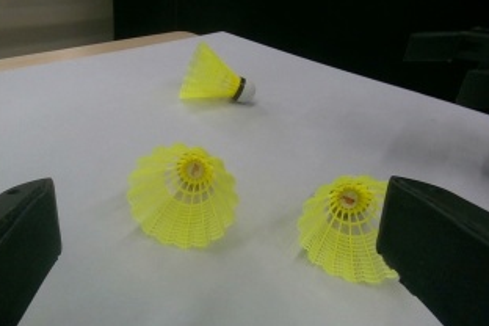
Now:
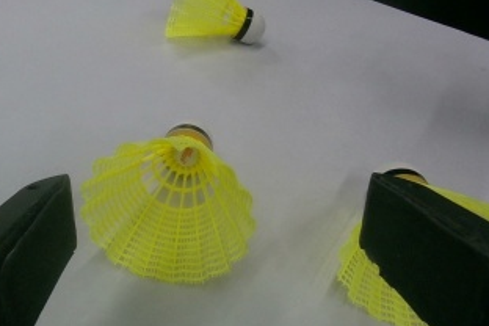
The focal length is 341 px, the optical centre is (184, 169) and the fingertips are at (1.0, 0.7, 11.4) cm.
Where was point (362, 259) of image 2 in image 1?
[321, 237]
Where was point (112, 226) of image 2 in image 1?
[146, 210]
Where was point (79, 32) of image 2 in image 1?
[114, 96]
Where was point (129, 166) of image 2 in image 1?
[156, 171]
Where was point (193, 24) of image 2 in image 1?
[200, 88]
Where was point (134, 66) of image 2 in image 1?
[156, 118]
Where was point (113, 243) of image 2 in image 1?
[145, 222]
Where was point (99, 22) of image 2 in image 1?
[129, 89]
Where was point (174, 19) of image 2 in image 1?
[186, 86]
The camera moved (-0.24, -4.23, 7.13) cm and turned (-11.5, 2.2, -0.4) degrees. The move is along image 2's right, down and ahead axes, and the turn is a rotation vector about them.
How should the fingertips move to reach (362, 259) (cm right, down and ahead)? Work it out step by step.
Match in image 1: (321, 237)
Lens distortion: small
Without the rotation = (321, 237) rotated by (11.5, -2.2, 0.4) degrees = (303, 168)
Disparity in y = 168 - 259 = -91 px
Pixels from centre = 168 - 169 = -1 px
Depth = (focal length * move down - pixels from centre * move ahead) / disparity = (341 * (-4.23) - (-1) * 7.13) / (-91) = (-1442.43 - (-7.13)) / (-91) = -1435.3 / (-91) = 15.8 cm
Right of the camera = (x - centre x) * depth / focal length = (362 - 184) * 15.8 / 341 = 8.2 cm
Down from the camera = (y - centre y) * depth / focal length = (259 - 169) * 15.8 / 341 = 4.2 cm
From the fingertips = (right, down, depth) - fingertips = (8.2, 4.2, 15.8) - (1.0, 0.7, 11.4) = (7.2, 3.5, 4.4) cm
If I closed now, would that point be between the fingertips? no
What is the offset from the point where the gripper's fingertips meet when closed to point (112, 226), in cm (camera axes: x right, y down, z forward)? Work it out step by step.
Match in image 1: (146, 210)
Lens distortion: small
Without the rotation = (146, 210) rotated by (11.5, -2.2, 0.4) degrees = (133, 141)
Disparity in y = 141 - 226 = -85 px
Pixels from centre = 141 - 169 = -28 px
Depth = (focal length * move down - pixels from centre * move ahead) / disparity = (341 * (-4.23) - (-28) * 7.13) / (-85) = (-1442.43 - (-199.64)) / (-85) = -1242.79 / (-85) = 14.6 cm
Right of the camera = (x - centre x) * depth / focal length = (112 - 184) * 14.6 / 341 = -3.1 cm
Down from the camera = (y - centre y) * depth / focal length = (226 - 169) * 14.6 / 341 = 2.4 cm
From the fingertips = (right, down, depth) - fingertips = (-3.1, 2.4, 14.6) - (1.0, 0.7, 11.4) = (-4.1, 1.7, 3.2) cm
If I closed now, would that point be between the fingertips? no
